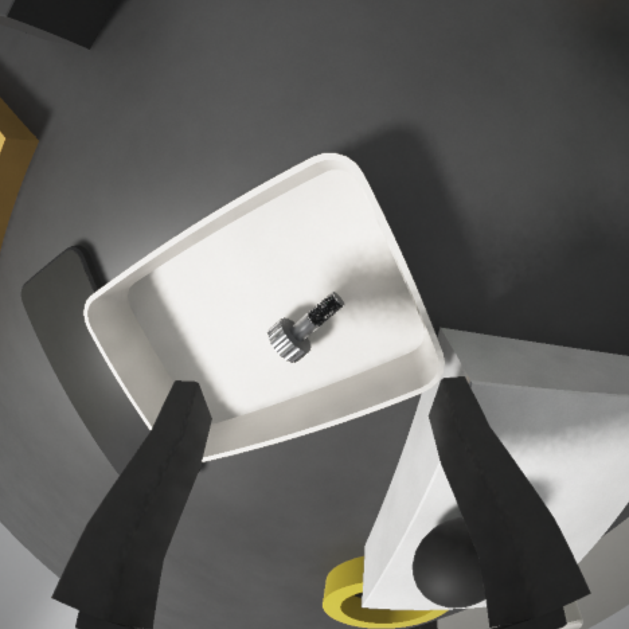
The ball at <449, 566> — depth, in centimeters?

9.5

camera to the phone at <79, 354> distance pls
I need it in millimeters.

179

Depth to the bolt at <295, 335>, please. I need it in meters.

0.146

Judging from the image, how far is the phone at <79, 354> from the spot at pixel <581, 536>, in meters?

0.308

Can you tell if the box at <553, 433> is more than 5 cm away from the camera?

Yes

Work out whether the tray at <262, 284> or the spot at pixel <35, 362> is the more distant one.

spot at pixel <35, 362>

